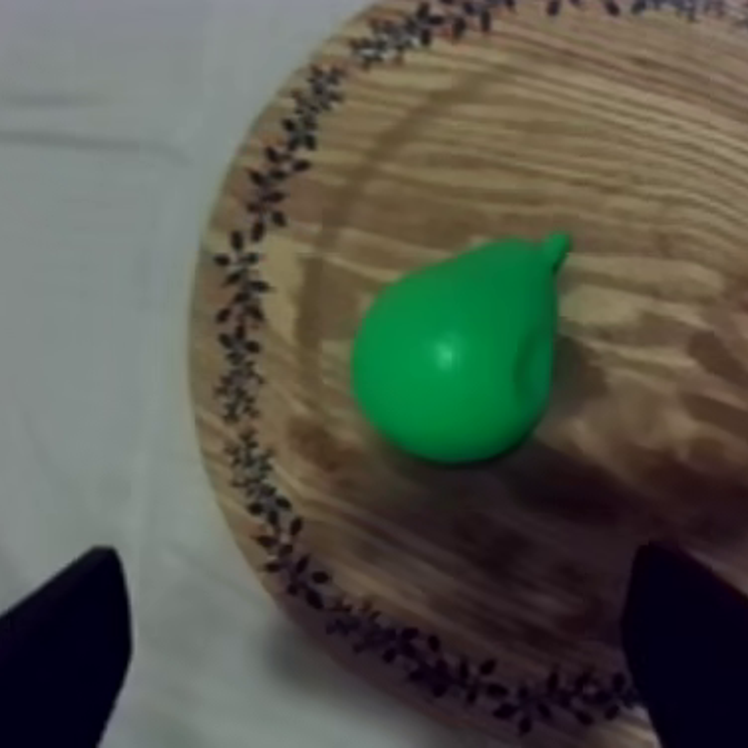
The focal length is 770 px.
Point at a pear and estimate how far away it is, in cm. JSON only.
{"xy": [456, 331], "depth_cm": 25.7}
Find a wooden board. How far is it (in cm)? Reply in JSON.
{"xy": [679, 128], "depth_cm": 27.7}
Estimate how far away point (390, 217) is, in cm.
32.4
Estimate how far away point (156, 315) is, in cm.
38.2
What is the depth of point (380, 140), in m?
0.322
